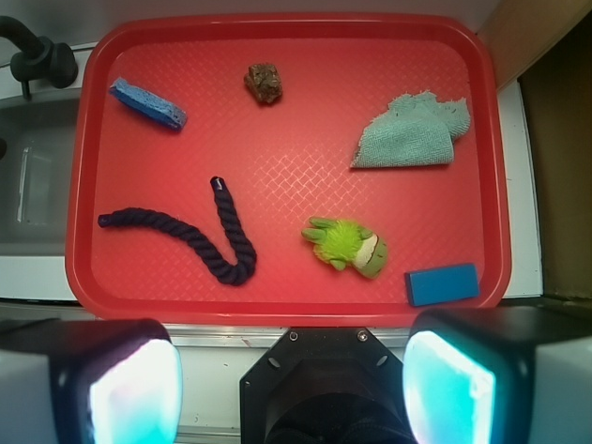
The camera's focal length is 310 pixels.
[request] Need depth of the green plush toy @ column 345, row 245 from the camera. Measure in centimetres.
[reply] 29.2 cm.
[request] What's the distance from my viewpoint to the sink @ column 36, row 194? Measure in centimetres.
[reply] 31.5 cm.
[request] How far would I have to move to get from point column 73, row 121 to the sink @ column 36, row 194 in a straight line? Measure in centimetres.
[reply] 9.2 cm.
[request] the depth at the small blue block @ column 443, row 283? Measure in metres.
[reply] 0.292 m.
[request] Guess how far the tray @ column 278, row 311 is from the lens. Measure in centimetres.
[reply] 29.1 cm.
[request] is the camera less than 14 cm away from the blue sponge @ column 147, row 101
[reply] Nope.
